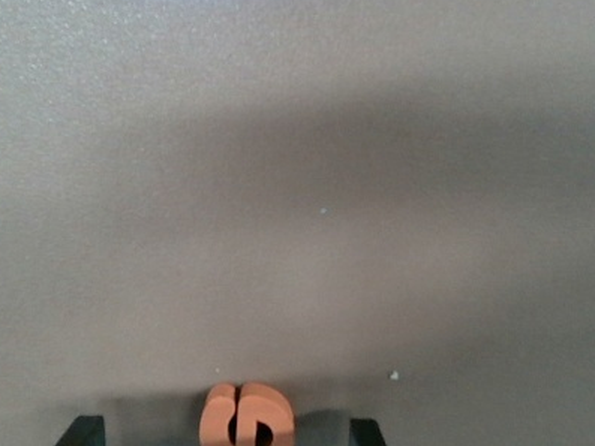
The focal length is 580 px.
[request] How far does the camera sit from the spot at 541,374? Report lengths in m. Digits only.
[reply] 0.156
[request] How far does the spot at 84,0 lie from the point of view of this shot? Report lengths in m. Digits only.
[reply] 0.133
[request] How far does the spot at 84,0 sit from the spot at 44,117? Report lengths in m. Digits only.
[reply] 0.029
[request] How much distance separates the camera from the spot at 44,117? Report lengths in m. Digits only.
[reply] 0.139
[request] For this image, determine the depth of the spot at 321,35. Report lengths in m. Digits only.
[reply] 0.135
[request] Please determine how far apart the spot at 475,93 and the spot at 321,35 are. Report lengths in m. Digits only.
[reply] 0.039
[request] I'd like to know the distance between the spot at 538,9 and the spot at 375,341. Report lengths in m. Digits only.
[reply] 0.089
